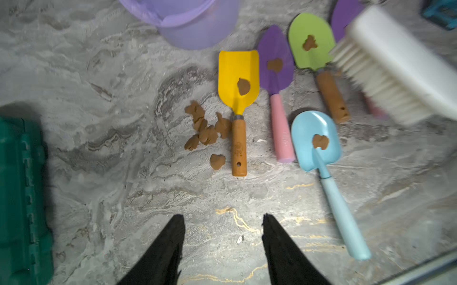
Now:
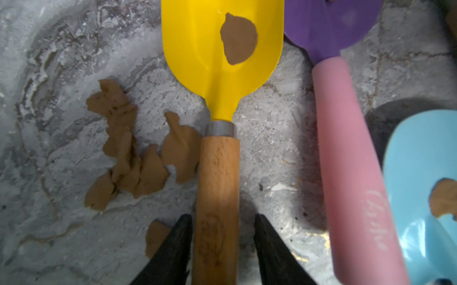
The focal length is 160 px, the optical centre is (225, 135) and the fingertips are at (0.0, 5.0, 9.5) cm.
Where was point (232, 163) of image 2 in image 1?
[244, 128]
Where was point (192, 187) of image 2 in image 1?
[227, 141]
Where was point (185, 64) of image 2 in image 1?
[224, 95]
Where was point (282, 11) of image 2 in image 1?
[258, 79]
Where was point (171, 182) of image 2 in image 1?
[218, 139]
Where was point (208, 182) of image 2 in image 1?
[236, 133]
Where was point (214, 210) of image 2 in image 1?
[239, 141]
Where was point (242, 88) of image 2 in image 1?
[245, 104]
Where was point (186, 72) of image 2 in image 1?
[225, 98]
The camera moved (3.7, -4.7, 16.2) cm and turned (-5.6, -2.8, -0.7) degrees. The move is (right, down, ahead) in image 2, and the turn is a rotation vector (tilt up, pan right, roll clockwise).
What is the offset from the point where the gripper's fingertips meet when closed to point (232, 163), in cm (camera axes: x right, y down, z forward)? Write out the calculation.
Match in image 1: (244, 128)
Lens distortion: small
Without the rotation = (244, 128) rotated by (5.6, 2.8, 0.7) degrees = (252, 112)
Shift in y = 112 − 163 = -51 px
Pixels from centre = 112 − 135 = -23 px
Depth = (focal length × move down − pixels from centre × move ahead) ÷ shift = (160 × (-4.7) − (-23) × 16.2) ÷ (-51) = (-752 − (-372.6)) ÷ (-51) = -379.4 ÷ (-51) = 7.4 cm
Right of the camera = (x − centre x) × depth ÷ focal length = (232 − 225) × 7.4 ÷ 160 = 0.3 cm
Down from the camera = (y − centre y) × depth ÷ focal length = (163 − 135) × 7.4 ÷ 160 = 1.3 cm
From the fingertips = (right, down, depth) − fingertips = (0.3, 1.3, 7.4) − (0.0, 5.0, 9.5) = (0.3, -3.7, -2.1) cm
Between the fingers? no
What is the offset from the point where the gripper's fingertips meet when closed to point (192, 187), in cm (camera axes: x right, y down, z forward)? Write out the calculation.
Match in image 1: (227, 141)
Lens distortion: small
Without the rotation = (227, 141) rotated by (5.6, 2.8, 0.7) degrees = (235, 125)
Shift in y = 125 − 187 = -62 px
Pixels from centre = 125 − 135 = -10 px
Depth = (focal length × move down − pixels from centre × move ahead) ÷ shift = (160 × (-4.7) − (-10) × 16.2) ÷ (-62) = (-752 − (-162)) ÷ (-62) = -590 ÷ (-62) = 9.5 cm
Right of the camera ≈ -2.0 cm
Down from the camera ≈ 2.9 cm
From the fingertips = (right, down, depth) − fingertips = (-2.0, 2.9, 9.5) − (0.0, 5.0, 9.5) = (-2.0, -2.1, 0.0) cm
Between the fingers? no
